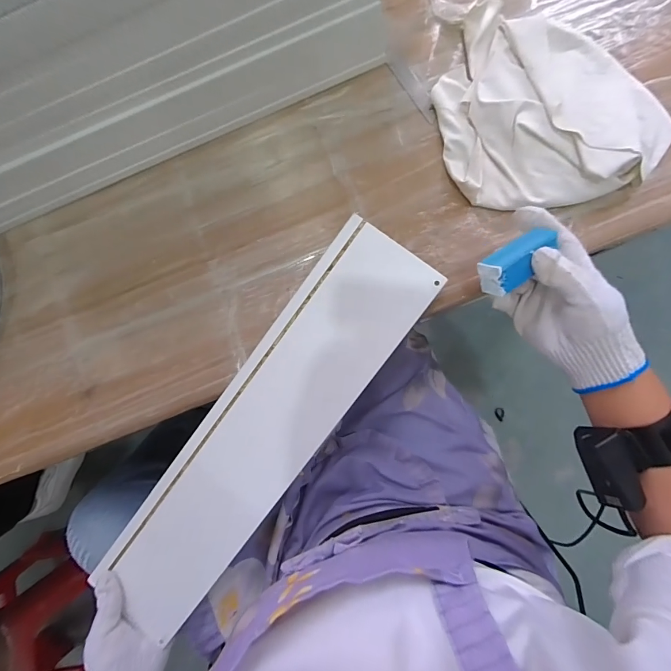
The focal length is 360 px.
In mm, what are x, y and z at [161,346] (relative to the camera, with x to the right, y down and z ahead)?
(-206, 13, 430)

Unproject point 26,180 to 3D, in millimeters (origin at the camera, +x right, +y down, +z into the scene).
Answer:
(-345, -173, 406)

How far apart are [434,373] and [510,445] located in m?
0.795

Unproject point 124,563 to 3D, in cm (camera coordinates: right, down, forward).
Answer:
(-24.2, 26.2, 41.7)

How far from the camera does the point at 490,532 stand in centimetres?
39.9

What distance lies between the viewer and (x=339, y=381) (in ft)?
1.254

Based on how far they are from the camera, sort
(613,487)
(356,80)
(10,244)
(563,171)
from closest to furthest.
(613,487) < (563,171) < (356,80) < (10,244)

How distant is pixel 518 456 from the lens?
3.621 feet

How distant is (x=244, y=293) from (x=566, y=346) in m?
0.327

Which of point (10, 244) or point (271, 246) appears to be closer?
point (271, 246)

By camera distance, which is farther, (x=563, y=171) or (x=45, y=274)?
(x=45, y=274)

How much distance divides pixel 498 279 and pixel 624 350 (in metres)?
0.119

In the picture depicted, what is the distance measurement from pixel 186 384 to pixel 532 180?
0.431m

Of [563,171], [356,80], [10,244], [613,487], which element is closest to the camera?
[613,487]

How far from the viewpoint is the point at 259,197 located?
0.433 meters

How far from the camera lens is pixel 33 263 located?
45.0 cm

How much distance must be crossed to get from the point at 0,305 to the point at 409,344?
0.515m

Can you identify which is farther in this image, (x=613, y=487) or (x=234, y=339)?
(x=234, y=339)

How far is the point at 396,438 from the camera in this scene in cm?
46.1

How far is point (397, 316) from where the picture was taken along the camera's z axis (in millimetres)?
377

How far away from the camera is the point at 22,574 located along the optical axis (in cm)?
109.0

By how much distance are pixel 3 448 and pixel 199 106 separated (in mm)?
456

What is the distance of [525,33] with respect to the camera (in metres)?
0.382
